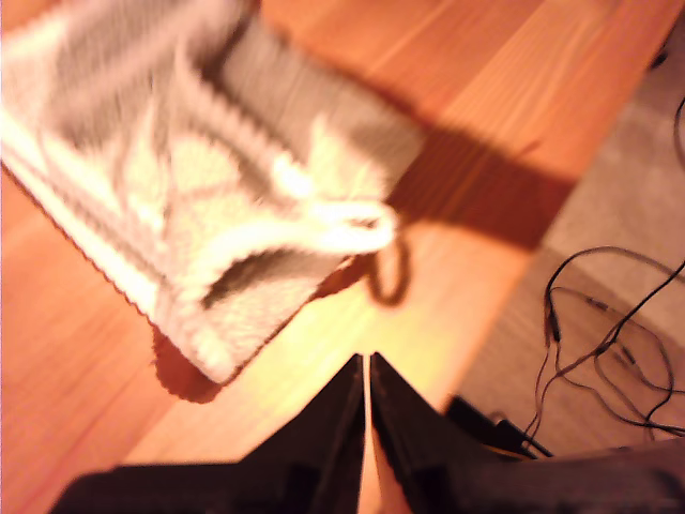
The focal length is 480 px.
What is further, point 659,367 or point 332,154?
point 659,367

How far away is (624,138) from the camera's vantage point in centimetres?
147.9

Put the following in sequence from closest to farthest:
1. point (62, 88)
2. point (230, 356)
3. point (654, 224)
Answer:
point (230, 356)
point (62, 88)
point (654, 224)

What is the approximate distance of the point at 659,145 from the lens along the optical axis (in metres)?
1.51

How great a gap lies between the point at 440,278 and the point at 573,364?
1.03 metres

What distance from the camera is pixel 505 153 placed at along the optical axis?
27.7cm

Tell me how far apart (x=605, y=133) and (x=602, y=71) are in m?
0.05

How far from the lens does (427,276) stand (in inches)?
9.15

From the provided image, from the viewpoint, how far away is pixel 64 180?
0.19 m

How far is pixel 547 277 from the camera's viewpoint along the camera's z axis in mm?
1203

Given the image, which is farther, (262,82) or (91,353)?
(262,82)

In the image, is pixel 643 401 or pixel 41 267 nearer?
pixel 41 267

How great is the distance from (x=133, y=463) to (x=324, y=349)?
3.18 inches

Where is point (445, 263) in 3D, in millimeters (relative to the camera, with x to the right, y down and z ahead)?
(45, -1, 238)

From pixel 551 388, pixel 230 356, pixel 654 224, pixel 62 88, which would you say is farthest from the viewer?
pixel 654 224

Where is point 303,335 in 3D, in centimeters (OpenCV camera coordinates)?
(-2.2, 2.9, 20.5)

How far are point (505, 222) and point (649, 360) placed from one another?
1.16m

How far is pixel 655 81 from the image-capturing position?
5.330 feet

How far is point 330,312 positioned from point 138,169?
0.10 m

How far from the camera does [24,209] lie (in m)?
0.19

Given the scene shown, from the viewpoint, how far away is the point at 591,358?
1.15 m

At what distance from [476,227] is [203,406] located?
0.16 metres

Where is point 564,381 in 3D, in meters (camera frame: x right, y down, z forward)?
(0.479, 0.263, 1.109)
